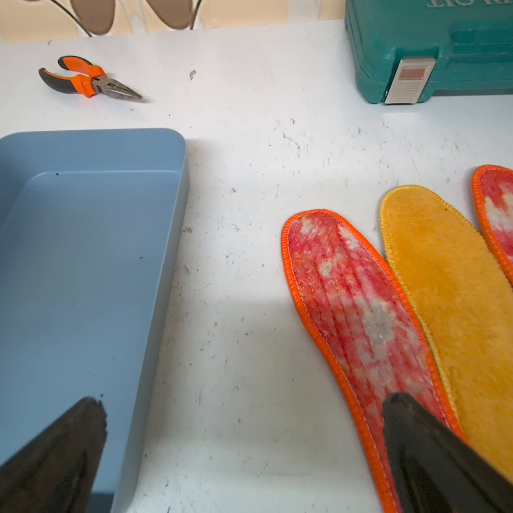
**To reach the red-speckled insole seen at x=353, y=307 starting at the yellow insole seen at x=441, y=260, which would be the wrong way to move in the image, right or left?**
right

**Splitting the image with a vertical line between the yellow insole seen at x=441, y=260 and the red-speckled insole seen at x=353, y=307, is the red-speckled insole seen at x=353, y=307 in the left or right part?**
left

